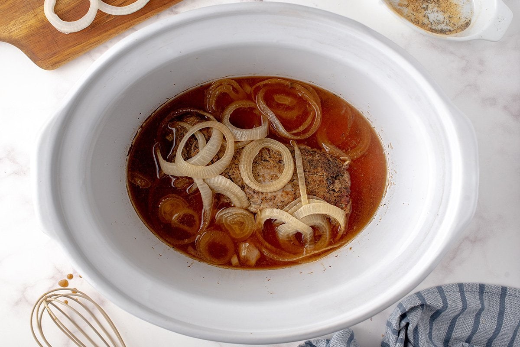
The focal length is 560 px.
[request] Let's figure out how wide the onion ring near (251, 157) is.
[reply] ~5.3 centimetres
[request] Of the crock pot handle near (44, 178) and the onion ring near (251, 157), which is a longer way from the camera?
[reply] The onion ring
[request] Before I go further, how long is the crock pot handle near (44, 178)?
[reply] ~8.7 centimetres
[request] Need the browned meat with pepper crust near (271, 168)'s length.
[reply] ~17.7 centimetres
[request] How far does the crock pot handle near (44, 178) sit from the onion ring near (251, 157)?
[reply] ~18.8 centimetres
